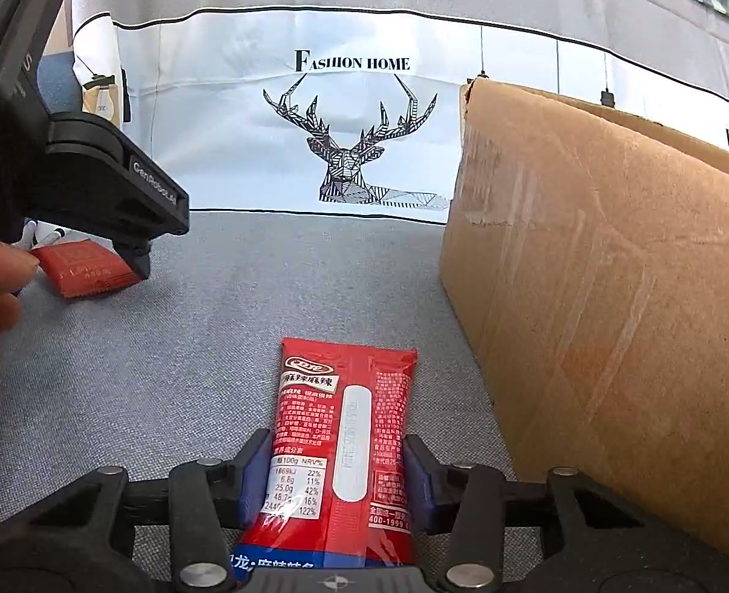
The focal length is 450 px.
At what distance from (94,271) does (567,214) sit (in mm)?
251

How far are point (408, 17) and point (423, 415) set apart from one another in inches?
18.61

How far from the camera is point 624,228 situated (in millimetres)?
111

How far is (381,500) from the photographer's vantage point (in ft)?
0.385

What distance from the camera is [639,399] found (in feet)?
0.333

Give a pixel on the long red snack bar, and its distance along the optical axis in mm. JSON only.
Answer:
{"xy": [345, 447], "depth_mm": 132}

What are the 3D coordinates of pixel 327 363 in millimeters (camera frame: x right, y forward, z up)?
(-14, 166, -24)

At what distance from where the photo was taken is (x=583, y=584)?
4.9 cm

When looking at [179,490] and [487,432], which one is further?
[487,432]

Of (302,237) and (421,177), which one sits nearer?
(302,237)

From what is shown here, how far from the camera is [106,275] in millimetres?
243

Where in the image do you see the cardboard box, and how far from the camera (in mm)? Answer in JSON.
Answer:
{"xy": [645, 326], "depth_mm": 102}

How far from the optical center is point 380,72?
47.0 cm

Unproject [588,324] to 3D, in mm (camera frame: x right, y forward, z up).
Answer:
(70, 129, -8)

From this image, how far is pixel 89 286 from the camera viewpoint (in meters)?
0.237

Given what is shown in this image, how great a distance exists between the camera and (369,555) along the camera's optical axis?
0.103 metres

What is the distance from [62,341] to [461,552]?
0.227 meters

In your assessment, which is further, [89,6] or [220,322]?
[89,6]

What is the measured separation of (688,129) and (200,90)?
2.122 feet
